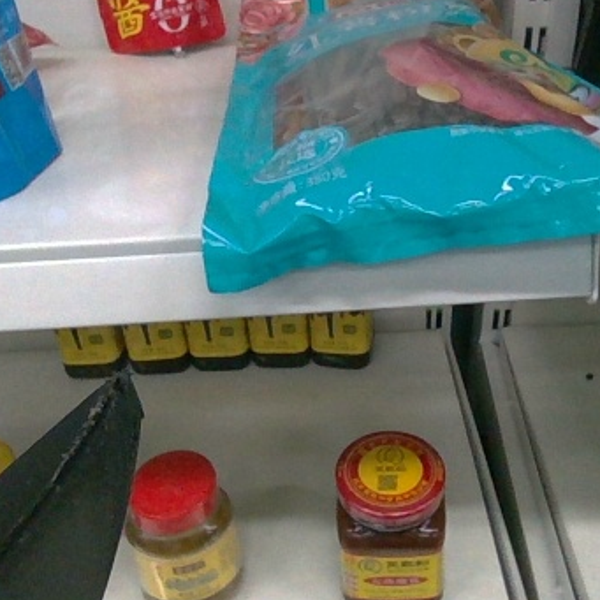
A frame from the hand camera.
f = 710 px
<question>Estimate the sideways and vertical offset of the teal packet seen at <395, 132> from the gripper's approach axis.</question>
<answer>0.6 centimetres to the right, then 3.7 centimetres down.</answer>
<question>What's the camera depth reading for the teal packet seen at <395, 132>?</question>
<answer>29.3 centimetres.</answer>
